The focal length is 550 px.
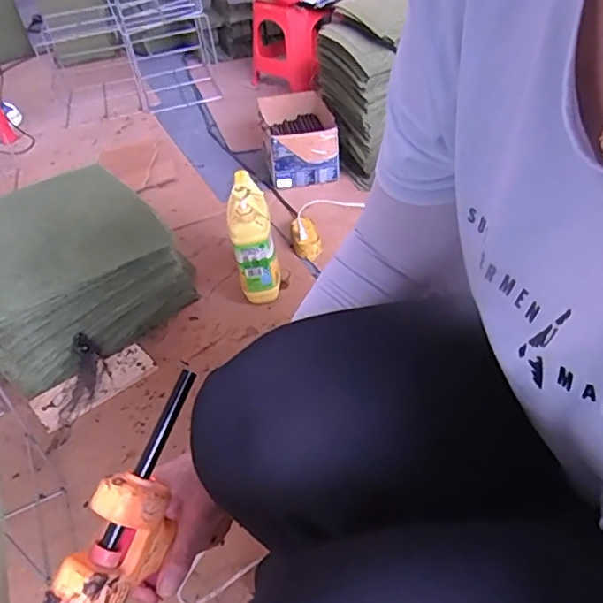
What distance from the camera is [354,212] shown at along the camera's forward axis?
49.49 inches

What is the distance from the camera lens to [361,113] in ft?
4.095

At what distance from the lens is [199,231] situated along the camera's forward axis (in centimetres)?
128.1

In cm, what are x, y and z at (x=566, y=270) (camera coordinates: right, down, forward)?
(12.9, -1.5, 26.7)

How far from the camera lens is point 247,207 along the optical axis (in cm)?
93.0

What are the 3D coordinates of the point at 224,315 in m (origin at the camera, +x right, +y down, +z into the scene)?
(-0.148, 0.026, 1.047)

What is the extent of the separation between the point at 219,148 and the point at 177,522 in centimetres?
135.1

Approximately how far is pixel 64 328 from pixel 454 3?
79.7 centimetres

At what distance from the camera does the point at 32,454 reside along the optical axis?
81.1 cm

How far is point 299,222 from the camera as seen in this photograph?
1.175 meters

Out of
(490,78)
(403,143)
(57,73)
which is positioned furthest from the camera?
(57,73)

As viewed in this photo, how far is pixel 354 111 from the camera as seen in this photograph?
127.1 cm

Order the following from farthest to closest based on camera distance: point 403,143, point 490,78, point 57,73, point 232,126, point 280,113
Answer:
1. point 57,73
2. point 232,126
3. point 280,113
4. point 403,143
5. point 490,78

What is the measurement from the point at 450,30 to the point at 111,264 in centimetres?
72.4

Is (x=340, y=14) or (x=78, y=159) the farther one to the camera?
(x=78, y=159)

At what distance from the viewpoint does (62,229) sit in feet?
3.025

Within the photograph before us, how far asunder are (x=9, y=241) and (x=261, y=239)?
418mm

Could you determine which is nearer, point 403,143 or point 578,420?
point 578,420

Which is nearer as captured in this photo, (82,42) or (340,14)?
(340,14)

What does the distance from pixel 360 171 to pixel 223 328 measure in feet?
1.973

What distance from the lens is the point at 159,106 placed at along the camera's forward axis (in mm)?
1907

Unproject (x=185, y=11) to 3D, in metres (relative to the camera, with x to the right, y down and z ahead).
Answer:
(-0.424, -1.059, 2.001)

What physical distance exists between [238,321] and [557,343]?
0.811m
